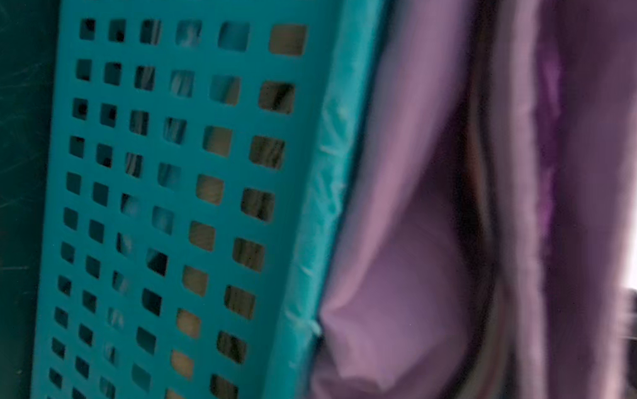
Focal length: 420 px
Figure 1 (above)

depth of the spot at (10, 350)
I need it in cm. 12.8 cm
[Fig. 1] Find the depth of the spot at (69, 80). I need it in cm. 11.0 cm
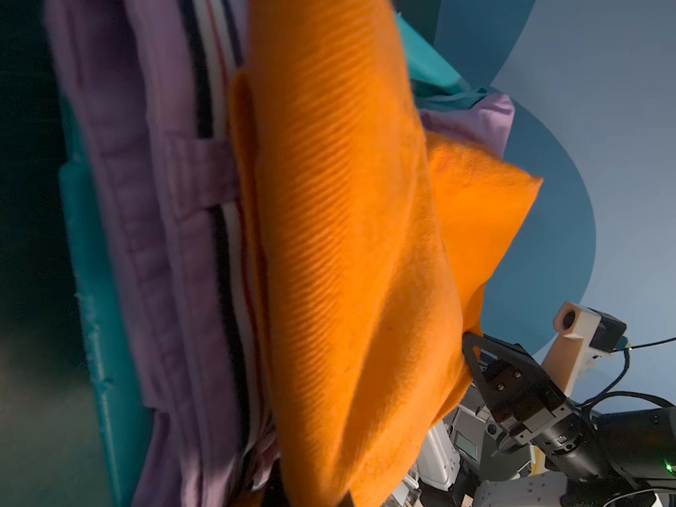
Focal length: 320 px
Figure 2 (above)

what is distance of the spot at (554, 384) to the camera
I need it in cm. 35.1 cm
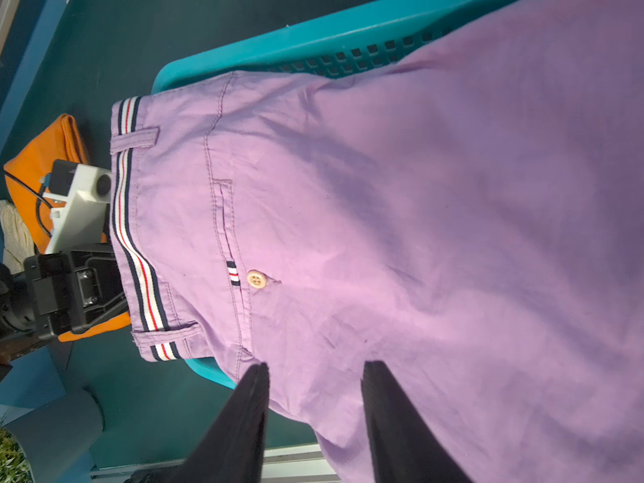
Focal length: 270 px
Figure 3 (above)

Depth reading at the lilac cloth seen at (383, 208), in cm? 15.5 cm
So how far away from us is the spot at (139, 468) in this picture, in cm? 55.7 cm
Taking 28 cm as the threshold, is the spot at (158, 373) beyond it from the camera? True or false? true
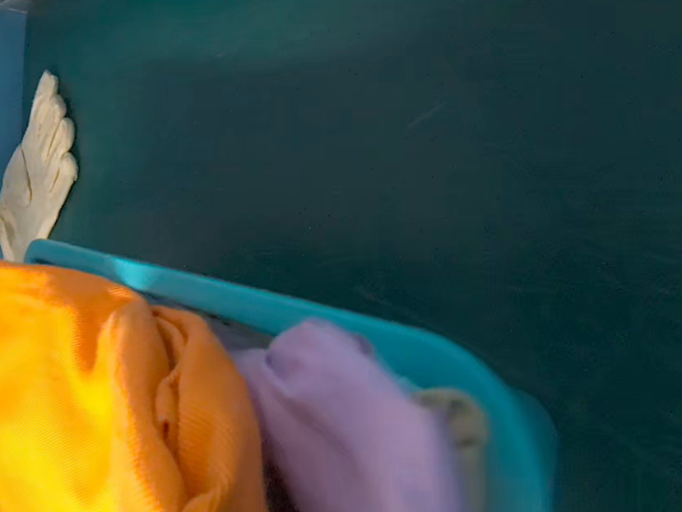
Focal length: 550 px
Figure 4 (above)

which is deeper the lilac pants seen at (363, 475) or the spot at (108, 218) the spot at (108, 218)
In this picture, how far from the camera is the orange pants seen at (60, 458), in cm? 24.6 cm
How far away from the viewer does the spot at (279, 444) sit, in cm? 14.8 cm
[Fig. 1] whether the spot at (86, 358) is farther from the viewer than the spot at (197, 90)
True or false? true
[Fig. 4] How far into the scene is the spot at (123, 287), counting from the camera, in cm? 25.3 cm
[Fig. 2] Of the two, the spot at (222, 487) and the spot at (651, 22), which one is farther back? the spot at (651, 22)
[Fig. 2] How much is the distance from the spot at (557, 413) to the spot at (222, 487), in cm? 37.3 cm
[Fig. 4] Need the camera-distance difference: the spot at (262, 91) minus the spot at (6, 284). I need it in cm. 6.7 cm
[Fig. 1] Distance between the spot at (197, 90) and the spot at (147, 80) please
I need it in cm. 1.7 cm
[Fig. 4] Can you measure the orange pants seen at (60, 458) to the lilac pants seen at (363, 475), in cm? 18.6 cm
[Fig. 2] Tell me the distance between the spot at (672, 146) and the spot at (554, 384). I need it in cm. 35.2 cm
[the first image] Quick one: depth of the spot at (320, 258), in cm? 7.8 cm
